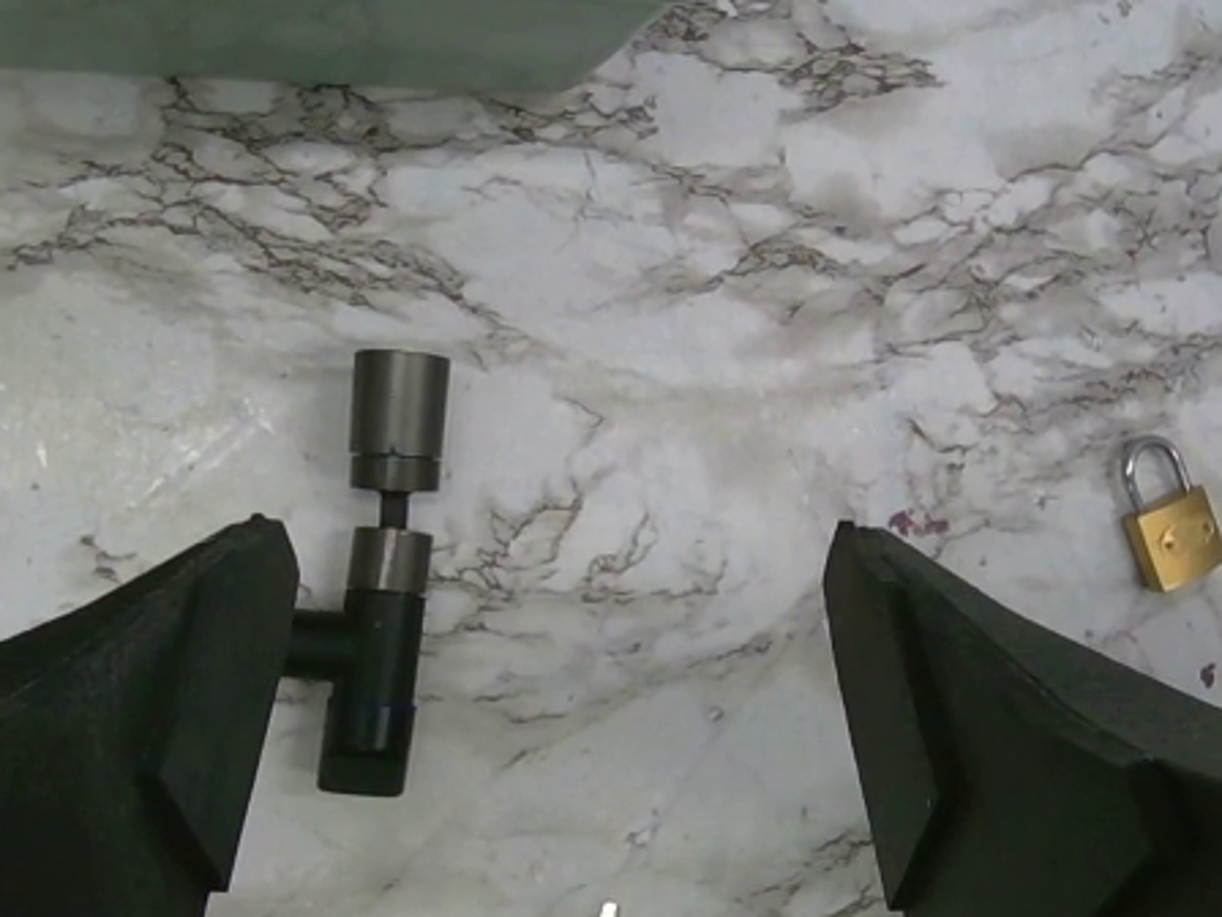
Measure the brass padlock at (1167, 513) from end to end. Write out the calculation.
Actual size ≈ 5.9 cm
Endpoints: (1140, 437), (1191, 581)
Size in pixels = √((1191 − 1140)² + (581 − 437)²) = 153 px
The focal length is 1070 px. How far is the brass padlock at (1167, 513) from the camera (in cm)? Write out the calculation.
Distance = focal length × actual size / size in pixels = 1070 × 5.9 / 153 = 41.3 cm
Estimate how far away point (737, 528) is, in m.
0.37
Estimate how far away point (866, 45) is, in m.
0.41
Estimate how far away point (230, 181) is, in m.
0.33
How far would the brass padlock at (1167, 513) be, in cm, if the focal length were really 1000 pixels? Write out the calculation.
Distance = focal length × actual size / size in pixels = 1000 × 5.9 / 153 = 38.6 cm
